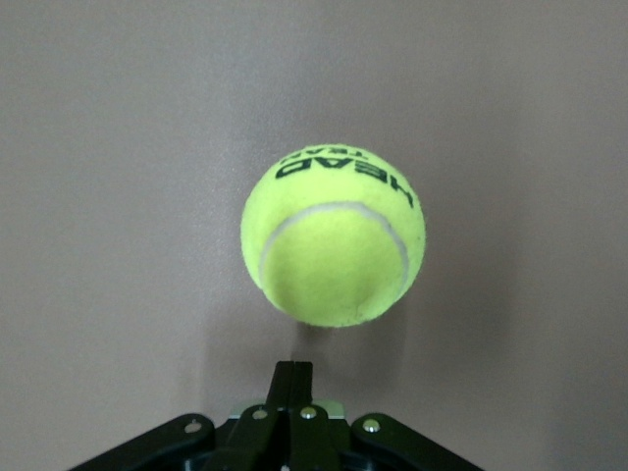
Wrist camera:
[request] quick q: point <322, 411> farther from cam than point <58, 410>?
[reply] no
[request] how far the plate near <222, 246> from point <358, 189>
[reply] The camera can't see the plate from here.
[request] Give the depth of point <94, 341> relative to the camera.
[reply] Point <94, 341> lies at roughly 6.6 in from the camera.
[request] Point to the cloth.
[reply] No cloth in view, so I can't say.
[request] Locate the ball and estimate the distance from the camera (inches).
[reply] <334, 235>, 4.5 in
